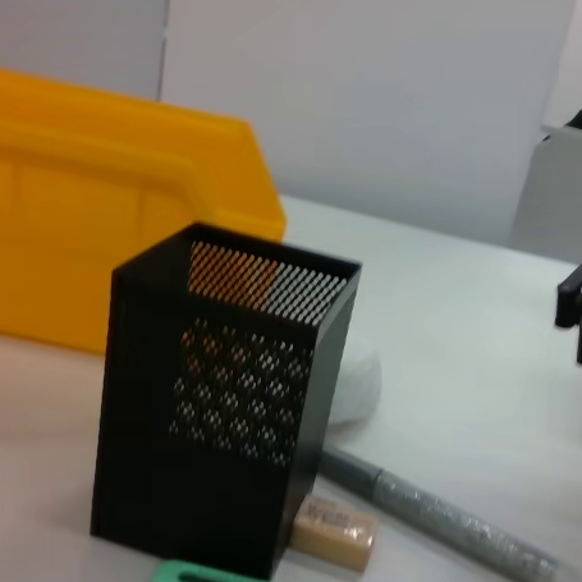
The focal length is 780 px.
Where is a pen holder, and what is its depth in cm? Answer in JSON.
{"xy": [225, 424], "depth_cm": 27.4}
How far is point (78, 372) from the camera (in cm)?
41.6
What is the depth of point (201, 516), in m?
0.290
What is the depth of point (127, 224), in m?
0.389
